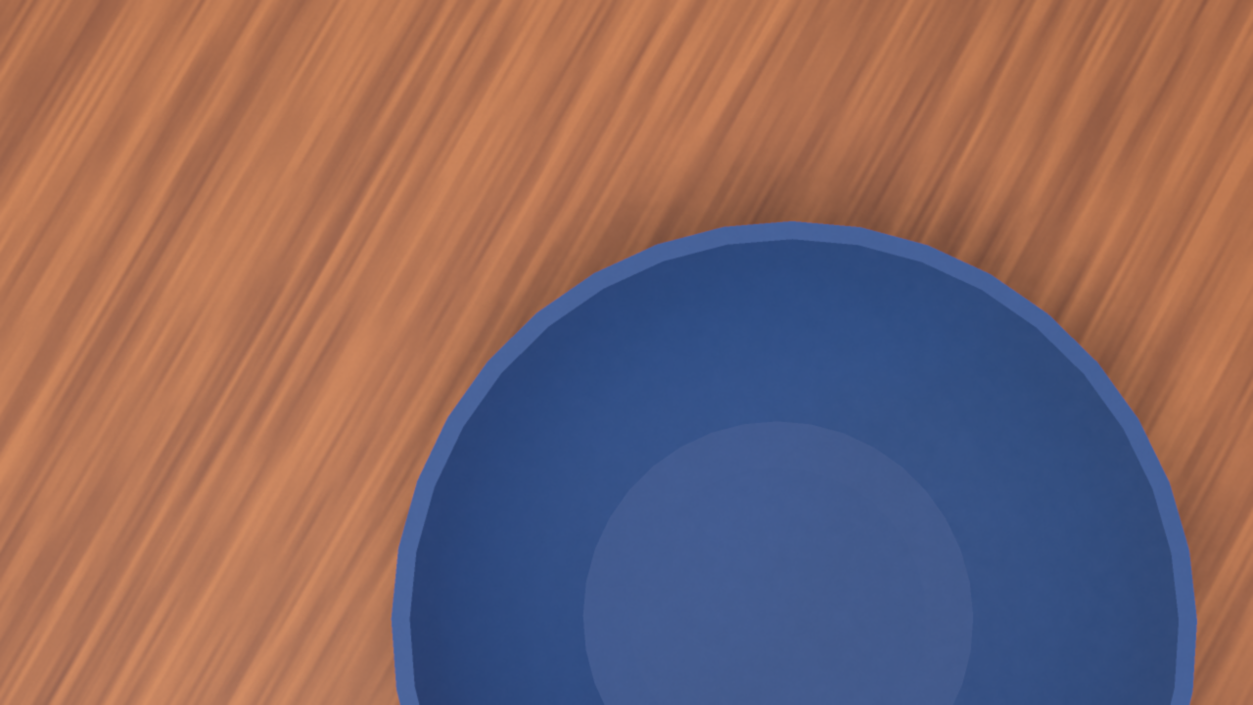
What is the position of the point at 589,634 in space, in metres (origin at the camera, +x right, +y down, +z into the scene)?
(-0.007, 0.051, 0.388)

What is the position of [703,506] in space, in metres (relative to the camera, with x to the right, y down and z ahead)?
(0.014, 0.028, 0.391)

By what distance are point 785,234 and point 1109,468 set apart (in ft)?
0.22

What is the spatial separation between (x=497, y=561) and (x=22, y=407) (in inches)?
3.71

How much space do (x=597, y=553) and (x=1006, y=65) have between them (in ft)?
0.39

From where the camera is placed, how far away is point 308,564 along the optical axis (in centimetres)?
39.4

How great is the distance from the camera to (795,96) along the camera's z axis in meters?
0.40

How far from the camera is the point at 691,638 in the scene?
1.275 ft

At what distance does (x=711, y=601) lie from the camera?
38.9cm

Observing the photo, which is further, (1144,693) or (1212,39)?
(1212,39)

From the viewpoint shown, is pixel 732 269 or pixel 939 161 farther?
pixel 939 161

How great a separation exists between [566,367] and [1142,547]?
10.1cm

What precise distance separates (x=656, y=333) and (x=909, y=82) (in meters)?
0.07

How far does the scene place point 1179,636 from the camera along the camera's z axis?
35.3 centimetres

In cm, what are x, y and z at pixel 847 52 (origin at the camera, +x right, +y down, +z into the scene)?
(4.1, -5.6, 40.4)

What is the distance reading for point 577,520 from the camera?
1.268ft

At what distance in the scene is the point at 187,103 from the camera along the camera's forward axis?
403 mm

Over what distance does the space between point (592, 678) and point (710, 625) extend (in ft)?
0.08

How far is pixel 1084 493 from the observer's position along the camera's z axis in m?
0.37

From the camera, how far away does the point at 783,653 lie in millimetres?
388
